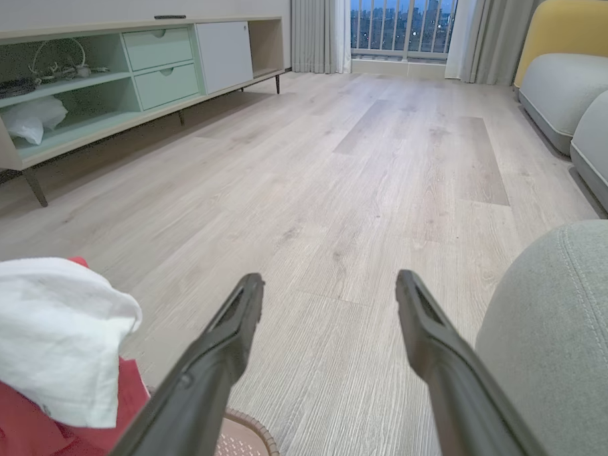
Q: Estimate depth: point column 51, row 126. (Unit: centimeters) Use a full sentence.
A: The estimated depth of point column 51, row 126 from the camera is 120.0 centimeters.
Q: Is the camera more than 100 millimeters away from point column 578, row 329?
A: yes
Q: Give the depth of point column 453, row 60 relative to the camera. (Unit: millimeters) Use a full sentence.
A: Point column 453, row 60 sits 3258 millimeters from the camera.
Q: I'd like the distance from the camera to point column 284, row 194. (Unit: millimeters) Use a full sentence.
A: The camera is separated from point column 284, row 194 by 1199 millimeters.
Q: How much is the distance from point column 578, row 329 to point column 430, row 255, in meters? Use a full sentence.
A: The 3D distance between point column 578, row 329 and point column 430, row 255 comes to 0.638 meters.
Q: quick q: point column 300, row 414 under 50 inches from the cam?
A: yes
